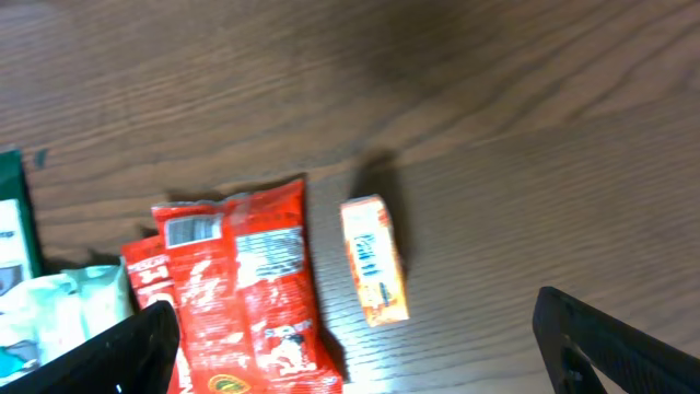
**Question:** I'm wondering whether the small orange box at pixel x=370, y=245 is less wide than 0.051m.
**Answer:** yes

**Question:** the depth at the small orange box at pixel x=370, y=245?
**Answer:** I'd estimate 0.207m.

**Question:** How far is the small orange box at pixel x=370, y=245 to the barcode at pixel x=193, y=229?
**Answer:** Looks like 0.125m.

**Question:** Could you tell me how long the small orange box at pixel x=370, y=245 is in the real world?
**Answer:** Around 0.075m long.

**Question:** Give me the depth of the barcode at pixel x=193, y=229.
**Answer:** Roughly 0.243m.

